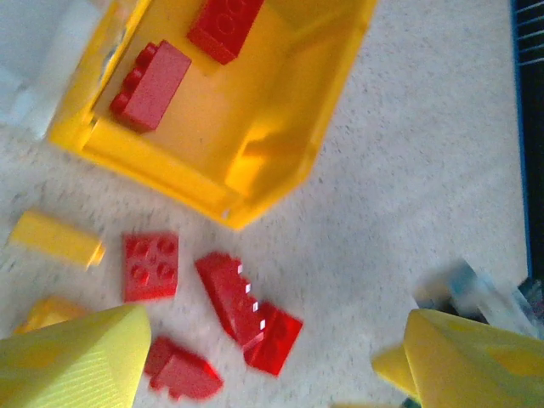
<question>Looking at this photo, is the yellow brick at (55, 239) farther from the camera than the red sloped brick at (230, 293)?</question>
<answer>No</answer>
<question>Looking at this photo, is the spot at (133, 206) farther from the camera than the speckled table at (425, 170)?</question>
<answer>No</answer>
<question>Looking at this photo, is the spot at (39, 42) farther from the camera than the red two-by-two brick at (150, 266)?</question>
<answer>No</answer>
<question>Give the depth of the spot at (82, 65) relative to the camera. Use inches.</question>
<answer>5.3</answer>
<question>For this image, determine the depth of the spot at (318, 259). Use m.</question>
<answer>0.301</answer>
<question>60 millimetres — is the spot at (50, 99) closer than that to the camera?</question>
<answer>No</answer>
